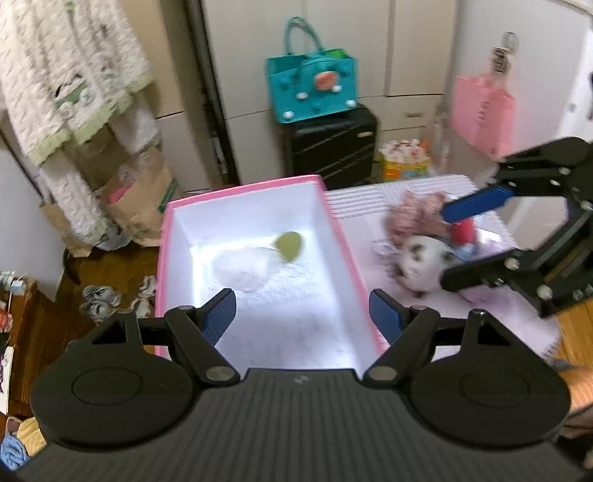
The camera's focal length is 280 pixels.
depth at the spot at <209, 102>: 44.6 inches
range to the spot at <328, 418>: 1.6 inches
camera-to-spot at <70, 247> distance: 38.4 inches
